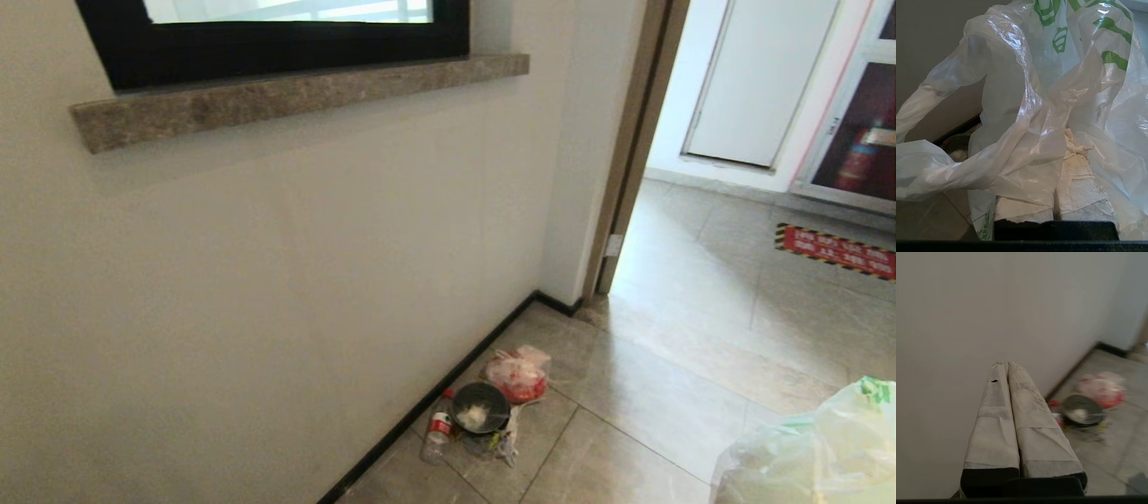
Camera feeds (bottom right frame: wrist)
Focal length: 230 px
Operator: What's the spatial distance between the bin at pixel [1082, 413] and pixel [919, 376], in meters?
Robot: Approx. 0.742 meters
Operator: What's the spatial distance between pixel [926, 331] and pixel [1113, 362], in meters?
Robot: Approx. 1.203 meters
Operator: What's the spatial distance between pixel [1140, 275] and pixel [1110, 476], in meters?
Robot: Approx. 0.934 meters
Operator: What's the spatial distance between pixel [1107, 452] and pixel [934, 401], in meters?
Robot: Approx. 0.714 meters
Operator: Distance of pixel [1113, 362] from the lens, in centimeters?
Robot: Approx. 138.7 centimeters
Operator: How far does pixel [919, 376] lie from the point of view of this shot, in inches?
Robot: Approx. 16.8 inches
